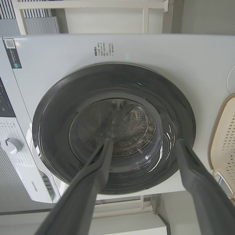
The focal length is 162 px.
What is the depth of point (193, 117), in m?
0.462
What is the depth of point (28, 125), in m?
0.451
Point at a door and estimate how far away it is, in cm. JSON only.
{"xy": [61, 107], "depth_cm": 40.7}
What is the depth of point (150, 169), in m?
0.577
